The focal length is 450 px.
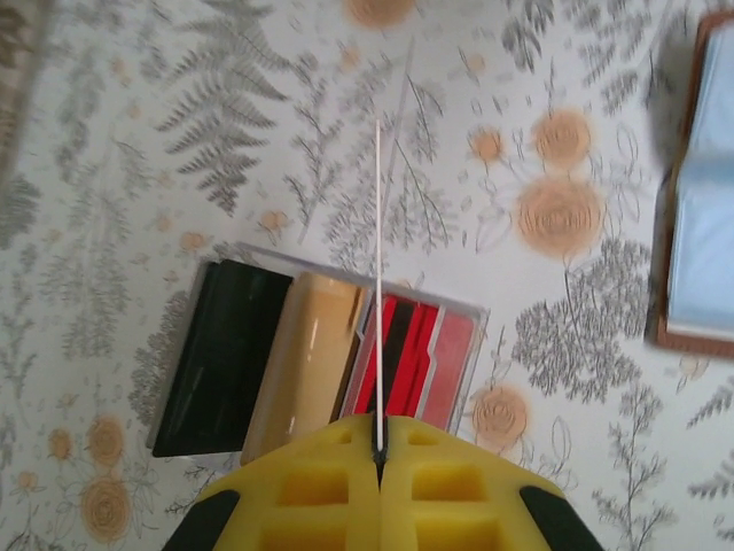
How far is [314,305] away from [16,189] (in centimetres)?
29.5

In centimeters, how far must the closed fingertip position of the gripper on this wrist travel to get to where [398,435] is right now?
1.5

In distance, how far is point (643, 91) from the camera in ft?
0.74

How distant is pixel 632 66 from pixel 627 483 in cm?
20.7

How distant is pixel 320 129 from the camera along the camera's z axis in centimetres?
27.3

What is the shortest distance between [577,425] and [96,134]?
0.36 metres

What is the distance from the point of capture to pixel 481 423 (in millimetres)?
228

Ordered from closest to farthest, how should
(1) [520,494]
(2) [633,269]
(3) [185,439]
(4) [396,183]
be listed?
(1) [520,494] → (3) [185,439] → (2) [633,269] → (4) [396,183]

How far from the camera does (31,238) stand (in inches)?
12.98

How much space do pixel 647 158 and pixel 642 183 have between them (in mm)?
13

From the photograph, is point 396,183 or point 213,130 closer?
point 396,183

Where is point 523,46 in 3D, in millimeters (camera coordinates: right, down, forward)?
(84, -126, 244)

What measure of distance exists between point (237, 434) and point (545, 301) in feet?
0.54

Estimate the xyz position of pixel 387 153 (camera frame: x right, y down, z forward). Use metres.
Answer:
(0.009, -0.071, 0.259)

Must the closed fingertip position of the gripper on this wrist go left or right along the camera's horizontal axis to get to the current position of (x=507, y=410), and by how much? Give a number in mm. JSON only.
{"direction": "right", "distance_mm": 67}

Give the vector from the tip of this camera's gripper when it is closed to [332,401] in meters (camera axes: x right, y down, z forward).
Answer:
(-0.020, 0.024, 0.114)

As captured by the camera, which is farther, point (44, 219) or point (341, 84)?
point (44, 219)

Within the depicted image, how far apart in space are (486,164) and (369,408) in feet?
0.47

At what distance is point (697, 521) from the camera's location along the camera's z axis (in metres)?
0.20

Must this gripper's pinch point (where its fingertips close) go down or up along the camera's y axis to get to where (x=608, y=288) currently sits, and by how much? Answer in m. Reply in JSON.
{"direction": "up", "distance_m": 0.028}

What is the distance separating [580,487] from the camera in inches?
8.37

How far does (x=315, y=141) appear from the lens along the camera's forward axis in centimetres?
27.3

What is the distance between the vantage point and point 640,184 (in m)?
0.22

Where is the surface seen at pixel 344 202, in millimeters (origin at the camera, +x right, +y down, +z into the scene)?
(-15, -43, 263)

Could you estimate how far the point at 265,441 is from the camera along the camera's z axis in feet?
0.64

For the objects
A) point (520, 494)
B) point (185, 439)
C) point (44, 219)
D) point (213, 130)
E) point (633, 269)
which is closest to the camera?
point (520, 494)

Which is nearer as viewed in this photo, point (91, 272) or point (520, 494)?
point (520, 494)
